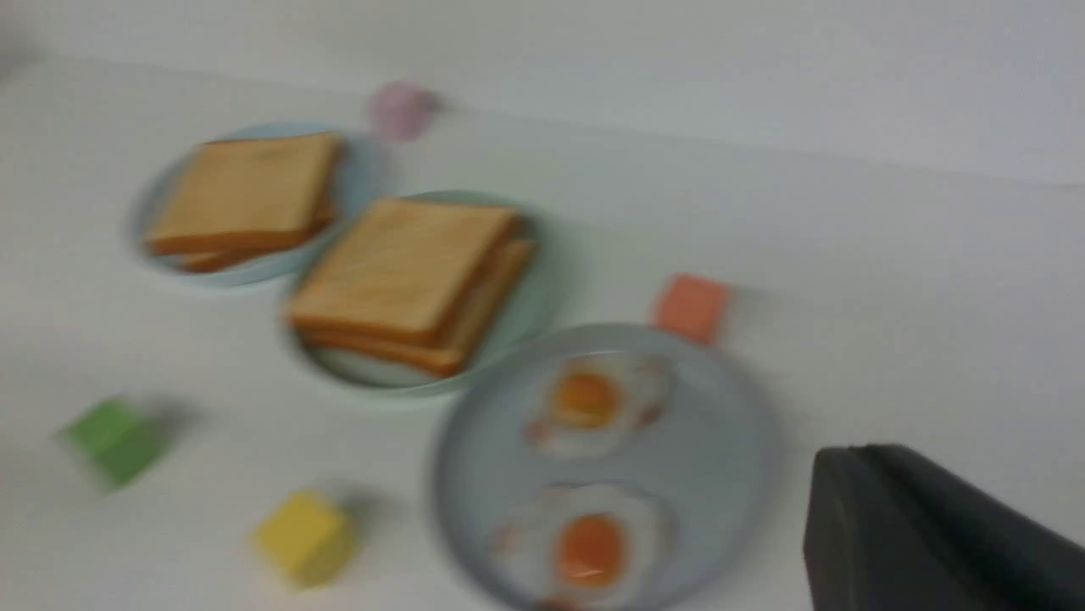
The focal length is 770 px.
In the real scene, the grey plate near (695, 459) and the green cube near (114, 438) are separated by 33.0cm, point to point.
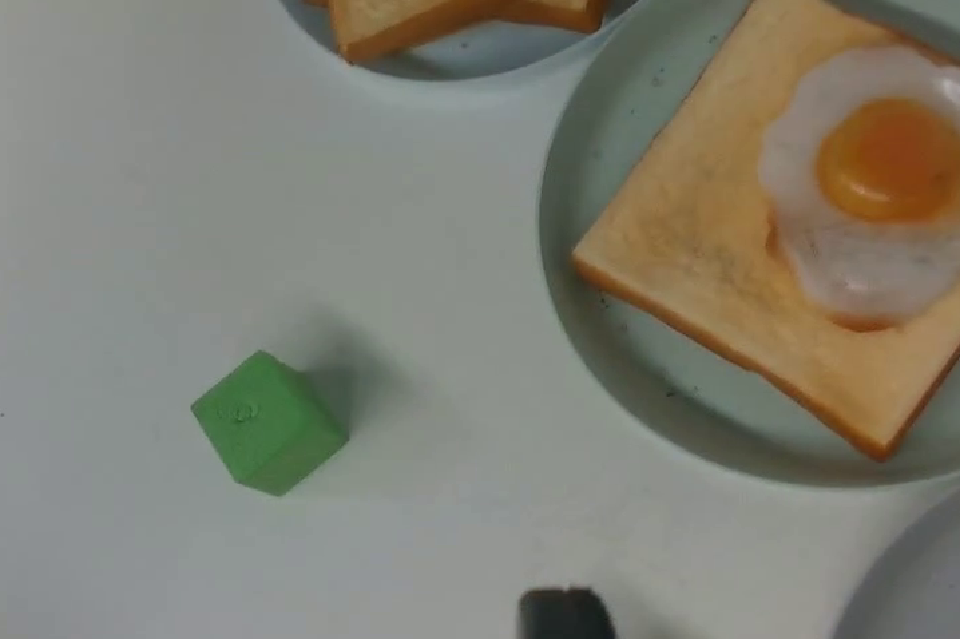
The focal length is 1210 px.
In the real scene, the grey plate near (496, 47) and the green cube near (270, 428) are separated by 16.4cm, point to point.
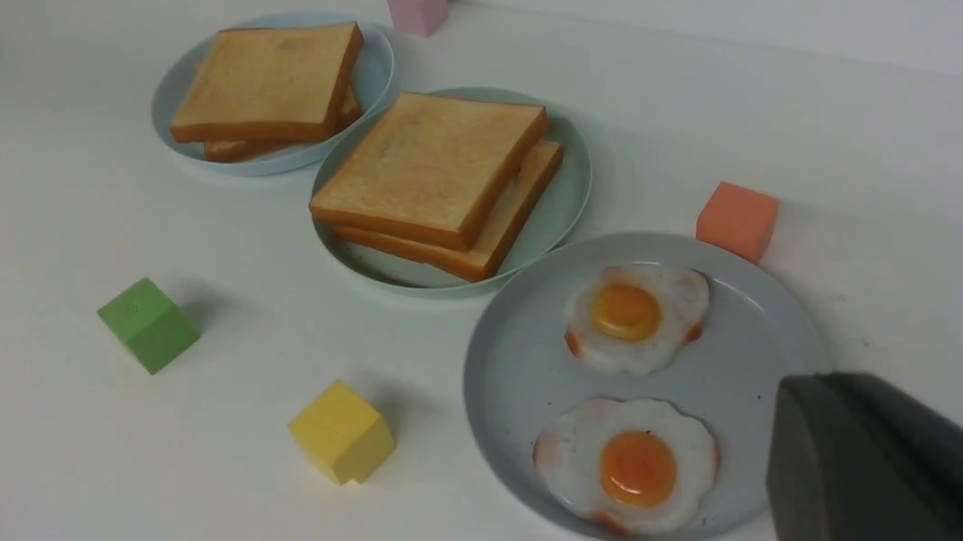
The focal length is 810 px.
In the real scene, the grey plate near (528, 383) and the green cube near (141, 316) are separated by 22.3cm, point to point.
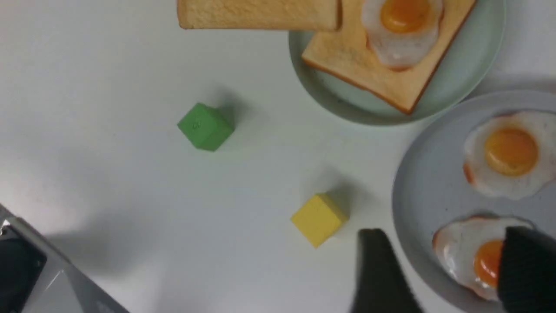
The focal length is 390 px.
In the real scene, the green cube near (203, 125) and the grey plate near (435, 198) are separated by 22.6cm, point to point.
